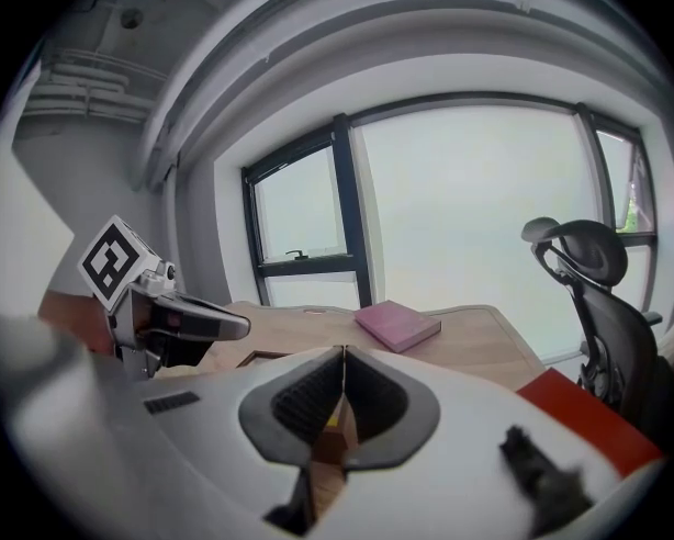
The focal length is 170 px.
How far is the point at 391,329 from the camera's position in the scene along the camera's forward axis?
407mm

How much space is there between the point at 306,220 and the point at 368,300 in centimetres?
68.0

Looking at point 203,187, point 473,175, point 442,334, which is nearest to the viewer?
point 442,334

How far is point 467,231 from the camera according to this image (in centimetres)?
72.8

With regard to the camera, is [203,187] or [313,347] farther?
[203,187]

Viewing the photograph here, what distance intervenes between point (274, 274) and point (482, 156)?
5.214 ft

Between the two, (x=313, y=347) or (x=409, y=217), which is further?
(x=409, y=217)

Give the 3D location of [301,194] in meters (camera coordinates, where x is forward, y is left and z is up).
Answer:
(1.095, 0.255, 0.529)

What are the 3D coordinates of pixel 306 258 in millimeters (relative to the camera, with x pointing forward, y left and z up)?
(1146, 211, 80)

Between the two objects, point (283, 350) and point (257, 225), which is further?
point (257, 225)

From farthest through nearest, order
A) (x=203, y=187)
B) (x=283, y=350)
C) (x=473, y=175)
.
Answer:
(x=203, y=187) > (x=473, y=175) > (x=283, y=350)

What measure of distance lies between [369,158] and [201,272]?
5.472ft

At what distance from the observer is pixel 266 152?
1055 mm

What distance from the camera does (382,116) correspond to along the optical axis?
29.61 inches

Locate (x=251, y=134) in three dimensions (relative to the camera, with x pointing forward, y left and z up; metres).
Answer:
(0.808, 0.550, 0.853)

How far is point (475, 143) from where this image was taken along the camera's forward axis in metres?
0.592

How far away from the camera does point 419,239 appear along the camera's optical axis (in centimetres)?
84.8

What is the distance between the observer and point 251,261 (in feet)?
4.273

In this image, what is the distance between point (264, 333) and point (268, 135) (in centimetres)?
116.3

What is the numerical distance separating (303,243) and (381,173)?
69.5 cm

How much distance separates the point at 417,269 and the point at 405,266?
2.82 inches

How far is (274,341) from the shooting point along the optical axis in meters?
0.495

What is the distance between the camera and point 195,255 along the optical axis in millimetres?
1306
